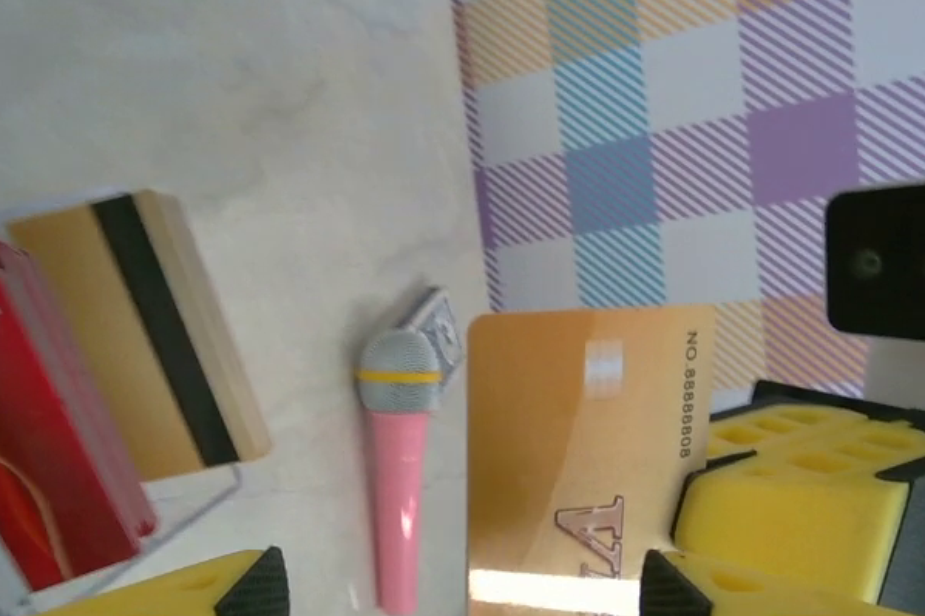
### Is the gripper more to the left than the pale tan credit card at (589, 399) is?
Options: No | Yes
Yes

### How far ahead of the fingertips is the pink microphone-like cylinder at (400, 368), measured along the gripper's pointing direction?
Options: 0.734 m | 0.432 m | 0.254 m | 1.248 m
0.254 m

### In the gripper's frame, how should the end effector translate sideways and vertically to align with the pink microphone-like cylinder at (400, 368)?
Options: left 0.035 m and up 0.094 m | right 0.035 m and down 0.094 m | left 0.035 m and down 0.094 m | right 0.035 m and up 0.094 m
left 0.035 m and down 0.094 m

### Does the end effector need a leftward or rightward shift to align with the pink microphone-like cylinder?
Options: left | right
left

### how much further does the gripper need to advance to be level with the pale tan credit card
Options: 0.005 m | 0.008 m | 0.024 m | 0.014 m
0.024 m

